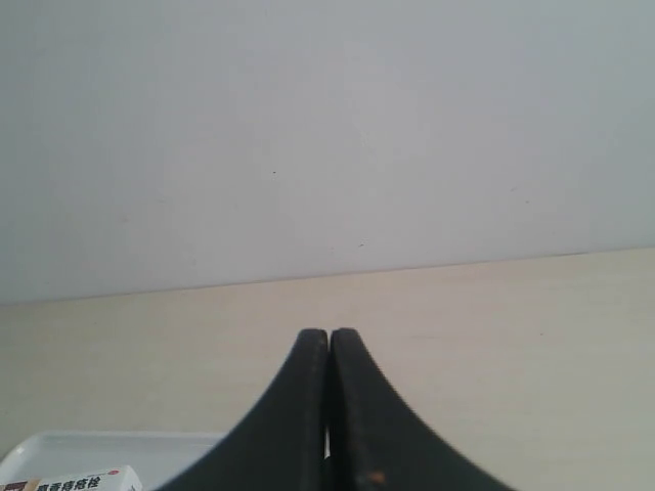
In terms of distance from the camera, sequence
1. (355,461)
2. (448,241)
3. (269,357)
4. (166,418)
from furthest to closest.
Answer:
(448,241), (269,357), (166,418), (355,461)

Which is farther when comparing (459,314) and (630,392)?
(459,314)

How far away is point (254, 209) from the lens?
67.9cm

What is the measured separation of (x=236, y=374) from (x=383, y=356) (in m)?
0.166

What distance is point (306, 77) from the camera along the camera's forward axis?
0.579 meters

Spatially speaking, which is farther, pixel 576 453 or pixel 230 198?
pixel 230 198

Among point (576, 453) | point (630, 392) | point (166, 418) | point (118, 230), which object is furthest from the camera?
point (118, 230)

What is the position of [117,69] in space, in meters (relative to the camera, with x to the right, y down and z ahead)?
(-0.250, -0.187, 0.608)

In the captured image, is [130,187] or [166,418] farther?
[130,187]

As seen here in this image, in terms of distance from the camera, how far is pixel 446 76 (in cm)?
55.7

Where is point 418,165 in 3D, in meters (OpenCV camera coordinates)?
(0.112, -0.073, 0.614)

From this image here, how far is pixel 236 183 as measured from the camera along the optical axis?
663 mm

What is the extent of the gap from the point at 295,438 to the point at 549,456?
417mm

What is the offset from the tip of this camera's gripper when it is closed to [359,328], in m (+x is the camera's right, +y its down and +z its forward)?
(0.038, 0.090, 0.478)

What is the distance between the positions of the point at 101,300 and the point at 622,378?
69.1cm

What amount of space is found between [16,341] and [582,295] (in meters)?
0.750

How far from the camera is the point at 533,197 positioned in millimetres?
615

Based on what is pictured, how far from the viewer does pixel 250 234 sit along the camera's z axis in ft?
2.300

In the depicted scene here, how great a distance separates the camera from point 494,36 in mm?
530

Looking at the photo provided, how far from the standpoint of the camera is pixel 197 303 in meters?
0.718

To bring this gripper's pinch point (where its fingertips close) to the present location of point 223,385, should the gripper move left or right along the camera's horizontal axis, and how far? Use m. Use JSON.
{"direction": "left", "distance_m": 0.115}

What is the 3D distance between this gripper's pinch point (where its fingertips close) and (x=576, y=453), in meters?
0.383

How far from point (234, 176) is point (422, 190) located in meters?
0.242

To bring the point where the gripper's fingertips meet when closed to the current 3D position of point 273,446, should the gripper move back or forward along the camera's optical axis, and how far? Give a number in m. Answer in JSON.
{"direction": "back", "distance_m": 0.049}

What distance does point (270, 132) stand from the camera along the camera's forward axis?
620 mm

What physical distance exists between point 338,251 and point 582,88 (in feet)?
1.146

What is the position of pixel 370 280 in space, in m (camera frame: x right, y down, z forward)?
(0.061, 0.075, 0.681)
